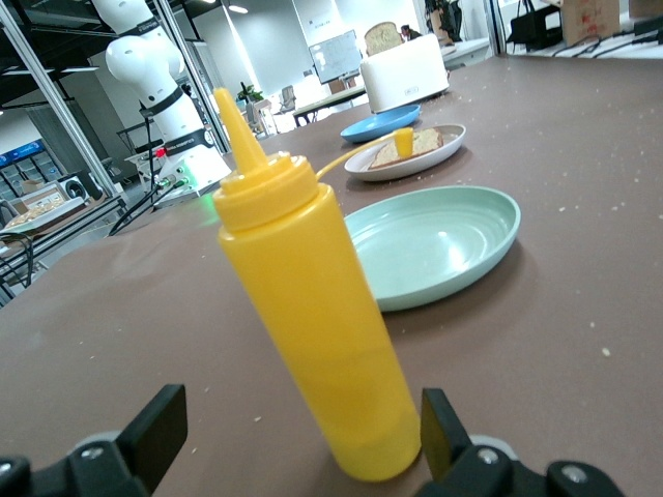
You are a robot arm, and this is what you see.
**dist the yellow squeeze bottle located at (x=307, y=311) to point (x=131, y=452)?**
6.8 cm.

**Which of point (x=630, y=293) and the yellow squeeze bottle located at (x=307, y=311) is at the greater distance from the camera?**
Point (x=630, y=293).

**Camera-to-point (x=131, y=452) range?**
11.2 cm.

